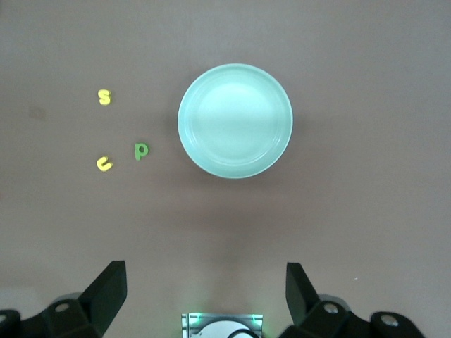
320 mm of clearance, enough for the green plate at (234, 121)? Yep.
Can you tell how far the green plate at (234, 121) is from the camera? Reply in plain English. The z-distance from the camera to the green plate at (234, 121) is 492 mm.
